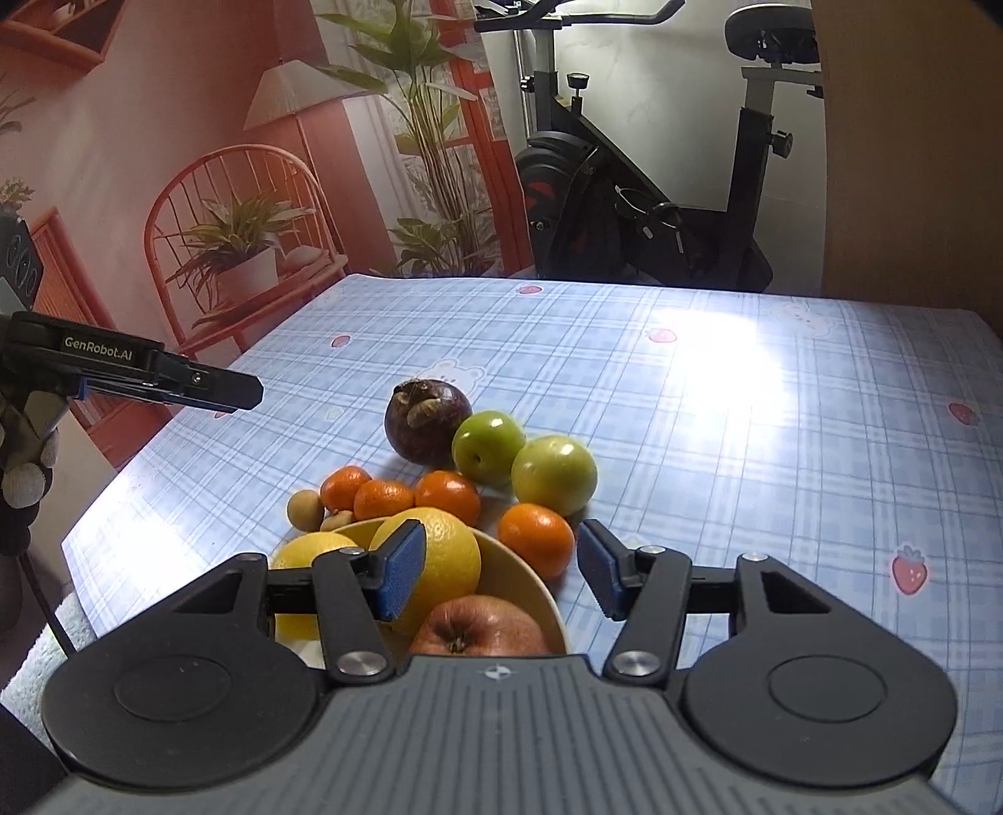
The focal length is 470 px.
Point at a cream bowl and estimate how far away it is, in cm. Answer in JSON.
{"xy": [533, 583], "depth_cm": 19.6}
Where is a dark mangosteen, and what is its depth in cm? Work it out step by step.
Location: (428, 424)
Edges: (412, 463), (438, 380)
Span in the image = √((438 − 412)² + (463 − 380)²) = 87 px
Physical span ≈ 5.4 cm
Distance from the camera = focal length × physical span / span in the image = 470 × 5.4 / 87 = 29.2 cm
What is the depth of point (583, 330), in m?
0.40
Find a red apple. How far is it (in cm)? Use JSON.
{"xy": [483, 627], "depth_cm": 15.4}
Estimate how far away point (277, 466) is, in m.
0.36
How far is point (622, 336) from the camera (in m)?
0.38
